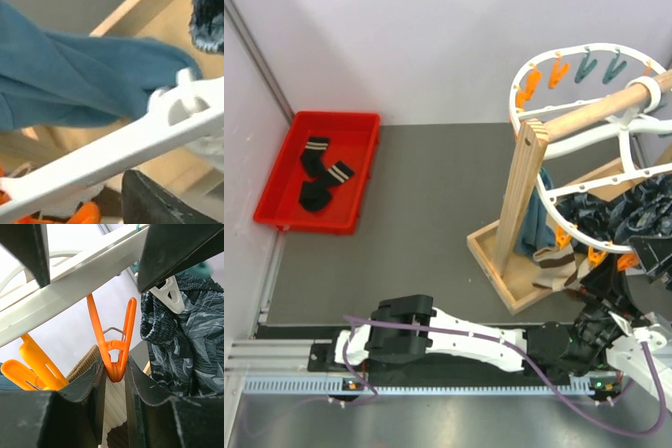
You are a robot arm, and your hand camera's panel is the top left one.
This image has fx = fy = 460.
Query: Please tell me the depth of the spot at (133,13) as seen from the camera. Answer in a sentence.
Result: From the lens, the spot at (133,13) is about 60.0 centimeters away.
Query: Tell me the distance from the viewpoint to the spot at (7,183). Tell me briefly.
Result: The scene depth at the spot at (7,183) is 14.8 centimeters.
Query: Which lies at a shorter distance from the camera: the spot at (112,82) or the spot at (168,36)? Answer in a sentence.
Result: In this photo, of the spot at (112,82) and the spot at (168,36), the one closer to the camera is the spot at (112,82).
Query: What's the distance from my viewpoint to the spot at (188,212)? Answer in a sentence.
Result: The camera is separated from the spot at (188,212) by 11.0 centimeters.
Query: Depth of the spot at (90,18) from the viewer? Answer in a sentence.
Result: The z-distance from the camera to the spot at (90,18) is 68.4 centimeters.
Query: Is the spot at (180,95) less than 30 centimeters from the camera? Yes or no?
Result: yes
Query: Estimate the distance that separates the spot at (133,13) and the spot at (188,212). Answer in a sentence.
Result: The Euclidean distance from the spot at (133,13) to the spot at (188,212) measures 51.2 centimeters.
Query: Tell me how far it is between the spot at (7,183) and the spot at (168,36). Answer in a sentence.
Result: Taking depth into account, the spot at (7,183) and the spot at (168,36) are 48.9 centimeters apart.
